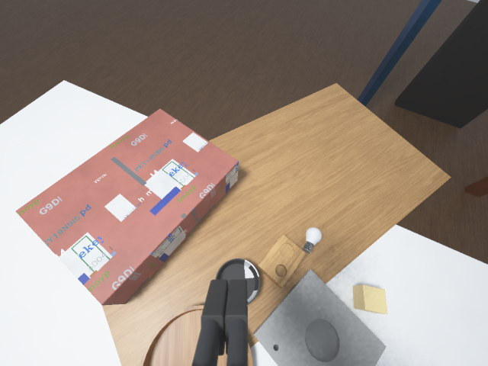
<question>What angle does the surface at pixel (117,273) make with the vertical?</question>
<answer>Approx. 90 degrees</answer>
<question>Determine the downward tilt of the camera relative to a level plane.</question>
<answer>Approx. 62 degrees</answer>
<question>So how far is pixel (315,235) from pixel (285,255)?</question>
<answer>Approx. 6 centimetres</answer>
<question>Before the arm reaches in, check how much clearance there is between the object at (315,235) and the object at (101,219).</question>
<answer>Approx. 15 centimetres</answer>
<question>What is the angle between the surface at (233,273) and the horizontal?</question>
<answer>Approx. 0 degrees</answer>
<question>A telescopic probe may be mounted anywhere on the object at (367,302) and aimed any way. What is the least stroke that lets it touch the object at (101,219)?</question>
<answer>Approx. 25 centimetres</answer>
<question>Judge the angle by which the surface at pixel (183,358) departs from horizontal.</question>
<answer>Approx. 0 degrees</answer>
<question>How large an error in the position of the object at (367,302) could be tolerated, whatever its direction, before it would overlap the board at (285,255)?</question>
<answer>Approx. 8 centimetres</answer>
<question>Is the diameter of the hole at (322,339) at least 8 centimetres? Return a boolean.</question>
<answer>False</answer>
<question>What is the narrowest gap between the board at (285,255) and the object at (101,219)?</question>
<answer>Approx. 11 centimetres</answer>
